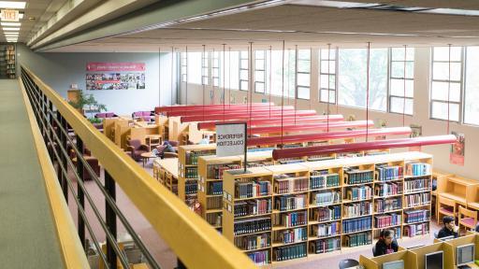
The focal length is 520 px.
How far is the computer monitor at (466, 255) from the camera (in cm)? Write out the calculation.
Edge pixels: (465, 244), (465, 264)
Physical size ≈ 27.5 cm
Size in pixels = 264 - 244 = 20 px
Depth = focal length · physical size / size in pixels = 520 · 27.5 / 20 = 715.0 cm
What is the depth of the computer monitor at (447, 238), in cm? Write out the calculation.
Edge pixels: (436, 239), (453, 236)
Physical size ≈ 25.2 cm
Size in pixels = √((453 - 436)² + (239 - 236)²) = 17 px
Depth = focal length · physical size / size in pixels = 520 · 25.2 / 17 = 770.8 cm
